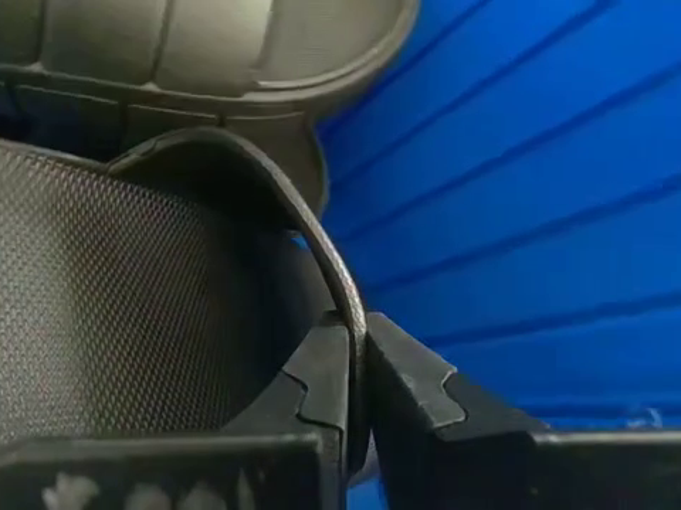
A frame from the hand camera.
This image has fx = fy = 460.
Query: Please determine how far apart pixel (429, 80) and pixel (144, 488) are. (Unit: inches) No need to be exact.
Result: 8 inches.
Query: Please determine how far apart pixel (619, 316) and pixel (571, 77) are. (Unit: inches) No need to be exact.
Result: 3 inches.
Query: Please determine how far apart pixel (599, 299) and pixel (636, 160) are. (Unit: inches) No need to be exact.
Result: 2 inches.
